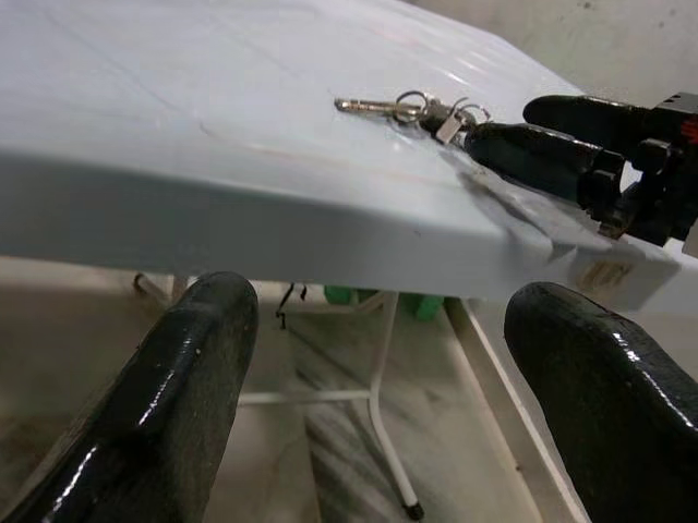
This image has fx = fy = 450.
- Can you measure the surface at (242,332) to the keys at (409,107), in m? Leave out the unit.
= 0.226
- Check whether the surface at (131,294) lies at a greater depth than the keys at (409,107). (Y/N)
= Y
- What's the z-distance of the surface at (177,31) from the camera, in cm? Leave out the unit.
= 27.6
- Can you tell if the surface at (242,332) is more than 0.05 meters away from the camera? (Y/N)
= Y
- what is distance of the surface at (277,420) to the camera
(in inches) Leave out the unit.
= 35.7
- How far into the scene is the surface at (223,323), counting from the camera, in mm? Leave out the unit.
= 78
